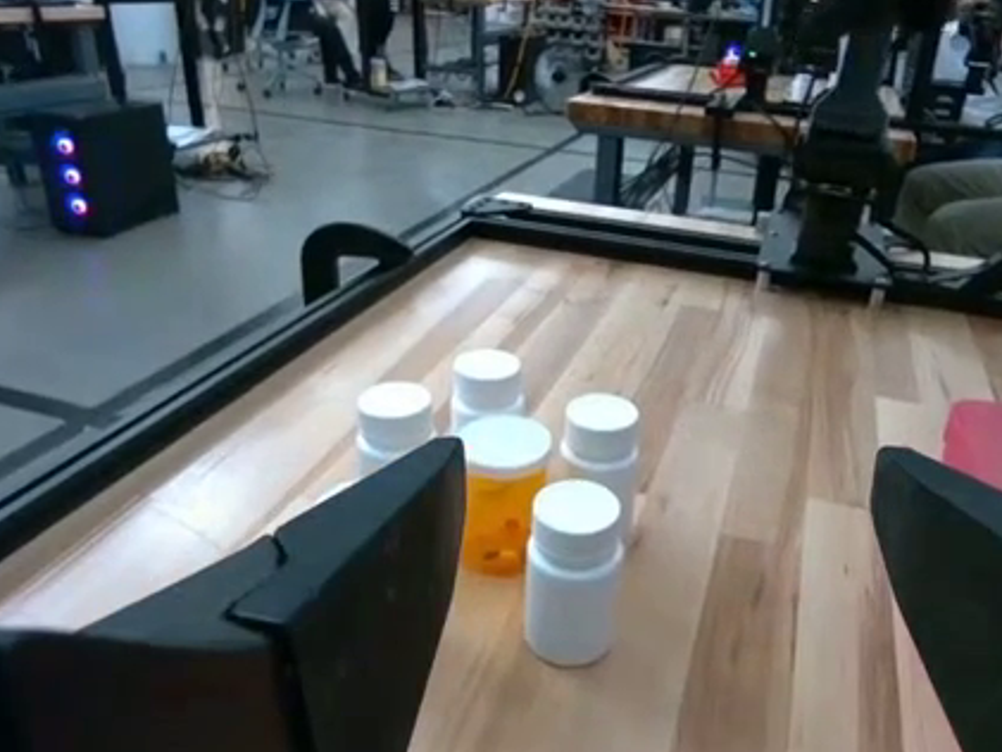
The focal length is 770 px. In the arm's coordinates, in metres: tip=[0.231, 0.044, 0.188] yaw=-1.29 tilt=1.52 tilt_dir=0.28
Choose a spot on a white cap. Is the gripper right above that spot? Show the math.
White cap: pixel (598, 415)
Spot straight below the gripper: below the picture
Offset right in the picture ≈ -0.011 m
Offset up in the picture ≈ 0.243 m
Picture right, in the arm's axes = (cos(yaw), sin(yaw)) = (cos(-1.29), sin(-1.29)) = (0.277, -0.961)
Picture up, in the arm's axes = (-sin(yaw), cos(yaw)) = (0.961, 0.277)
Move = offset right × picture right + offset up × picture up = -0.011 × (0.277, -0.961) + 0.243 × (0.961, 0.277) = (0.230, 0.078) m
Target = tip + move = (0.231, 0.044) + (0.230, 0.078) = (0.461, 0.122) m
Length of the move = √(0.230² + 0.078²) = 0.243 m
Lined up (within 0.02 m)? 0.243 ≥ 0.02, so no
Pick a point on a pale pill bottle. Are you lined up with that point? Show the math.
Pale pill bottle: pixel (572, 584)
Spot straight below the gripper: below the picture
Offset right in the picture ≈ -0.019 m
Offset up in the picture ≈ 0.152 m
Picture right, in the arm's axes = (cos(yaw), sin(yaw)) = (cos(-1.29), sin(-1.29)) = (0.277, -0.961)
Picture up, in the arm's axes = (-sin(yaw), cos(yaw)) = (0.961, 0.277)
Move = offset right × picture right + offset up × picture up = -0.019 × (0.277, -0.961) + 0.152 × (0.961, 0.277) = (0.141, 0.060) m
Target = tip + move = (0.231, 0.044) + (0.141, 0.060) = (0.372, 0.104) m
Length of the move = √(0.141² + 0.060²) = 0.153 m
Lined up (within 0.02 m)? 0.153 ≥ 0.02, so no
